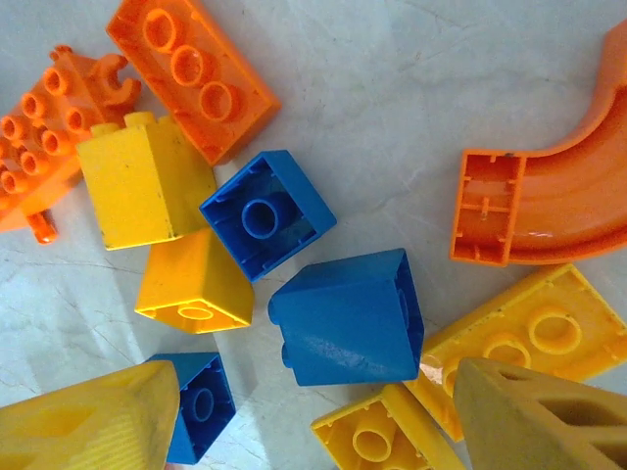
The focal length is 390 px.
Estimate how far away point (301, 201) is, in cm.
12.0
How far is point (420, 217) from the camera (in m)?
0.13
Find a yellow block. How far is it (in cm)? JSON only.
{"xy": [149, 180], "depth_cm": 12.4}
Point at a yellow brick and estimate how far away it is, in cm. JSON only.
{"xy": [552, 325], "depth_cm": 11.4}
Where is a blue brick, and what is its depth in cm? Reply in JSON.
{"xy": [208, 408], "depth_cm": 16.4}
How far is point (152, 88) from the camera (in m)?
0.13
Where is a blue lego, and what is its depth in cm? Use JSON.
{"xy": [268, 212], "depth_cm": 13.2}
